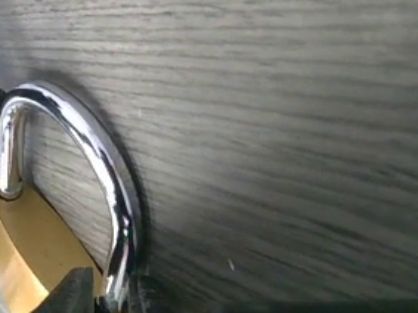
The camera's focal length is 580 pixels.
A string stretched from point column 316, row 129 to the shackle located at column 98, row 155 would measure 6 cm.
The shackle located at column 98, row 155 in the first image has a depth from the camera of 14 cm.
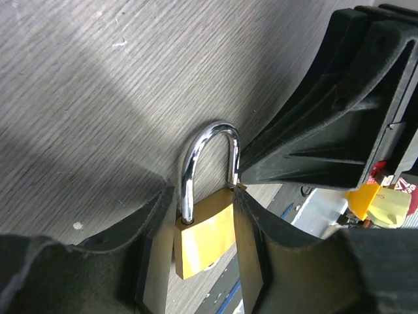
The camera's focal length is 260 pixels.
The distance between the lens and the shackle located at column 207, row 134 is 15 cm.
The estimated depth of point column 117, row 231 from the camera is 8 cm.
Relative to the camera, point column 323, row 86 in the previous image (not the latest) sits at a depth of 9 cm.
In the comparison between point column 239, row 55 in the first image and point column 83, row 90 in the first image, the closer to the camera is point column 239, row 55 in the first image.
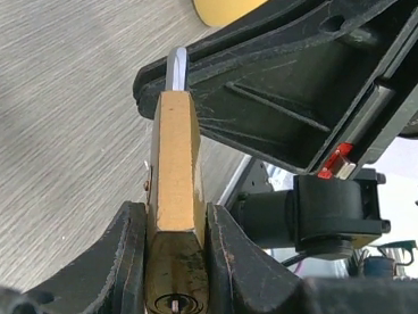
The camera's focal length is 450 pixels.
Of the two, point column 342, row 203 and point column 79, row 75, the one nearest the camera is point column 79, row 75.
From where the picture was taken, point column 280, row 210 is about 46 cm away.
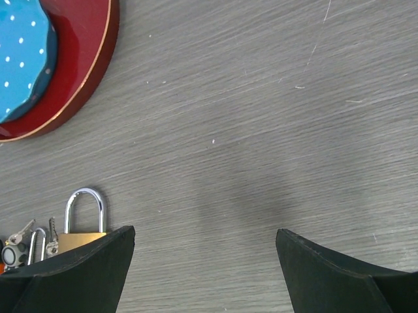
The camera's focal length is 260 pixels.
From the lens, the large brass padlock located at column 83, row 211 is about 30 cm away.
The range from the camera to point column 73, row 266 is 8 cm.
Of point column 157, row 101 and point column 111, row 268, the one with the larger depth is point column 157, row 101.
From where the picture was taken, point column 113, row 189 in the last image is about 28 cm away.
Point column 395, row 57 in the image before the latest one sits 17 cm from the camera.
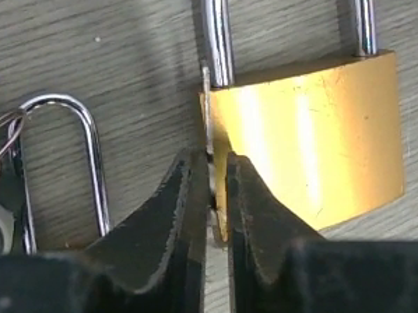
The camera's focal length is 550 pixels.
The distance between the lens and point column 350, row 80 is 16 cm.
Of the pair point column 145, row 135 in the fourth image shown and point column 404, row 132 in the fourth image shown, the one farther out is point column 145, row 135 in the fourth image shown.
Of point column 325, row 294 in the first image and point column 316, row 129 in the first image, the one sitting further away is point column 325, row 294 in the first image.
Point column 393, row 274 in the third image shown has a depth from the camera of 88 cm.
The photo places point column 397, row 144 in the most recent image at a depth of 18 cm.
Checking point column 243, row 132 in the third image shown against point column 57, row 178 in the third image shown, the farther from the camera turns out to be point column 57, row 178 in the third image shown.
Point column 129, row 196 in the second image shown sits 13 cm from the camera.
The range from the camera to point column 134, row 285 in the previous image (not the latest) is 28 cm.
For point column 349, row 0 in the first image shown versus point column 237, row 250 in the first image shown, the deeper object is point column 237, row 250 in the first image shown.
